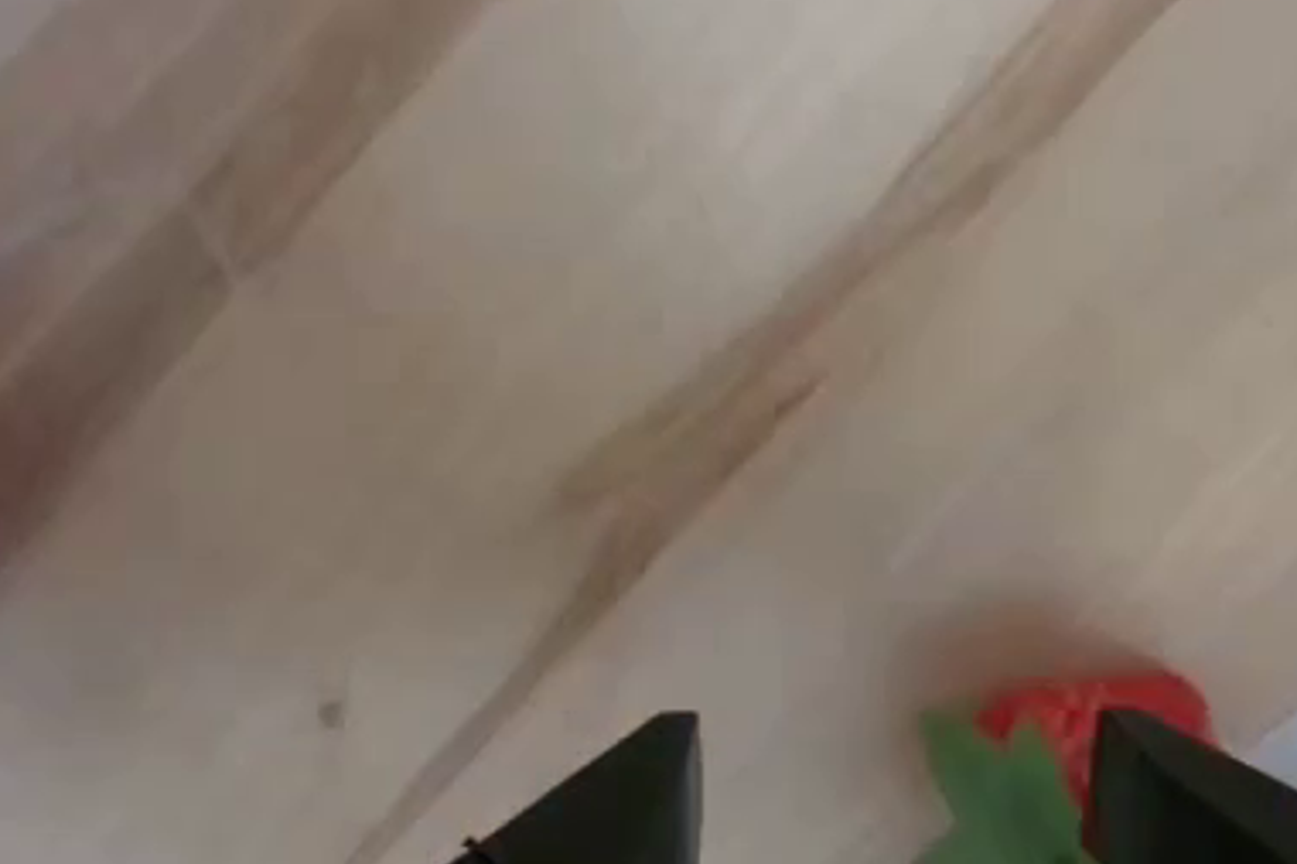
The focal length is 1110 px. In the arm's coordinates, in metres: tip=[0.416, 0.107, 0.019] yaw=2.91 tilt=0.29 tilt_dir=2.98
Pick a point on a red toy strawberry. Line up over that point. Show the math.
Red toy strawberry: pixel (1012, 787)
Where the gripper would land: (817, 656)
Error right in the picture ≈ 0.025 m
Error up in the picture ≈ -0.019 m
Picture right, in the arm's axes = (cos(yaw), sin(yaw)) = (cos(2.91), sin(2.91)) = (-0.973, 0.230)
Picture up, in the arm's axes = (-sin(yaw), cos(yaw)) = (-0.230, -0.973)
Move = error right × picture right + error up × picture up = 0.025 × (-0.973, 0.230) + (-0.019) × (-0.230, -0.973) = (-0.020, 0.024) m
New position = tip + move = (0.416, 0.107) + (-0.020, 0.024) = (0.396, 0.131) m
Distance to move = √((-0.020)² + 0.024²) = 0.031 m
Lined up before moving (within 0.02 m)? 0.031 ≥ 0.02, so no
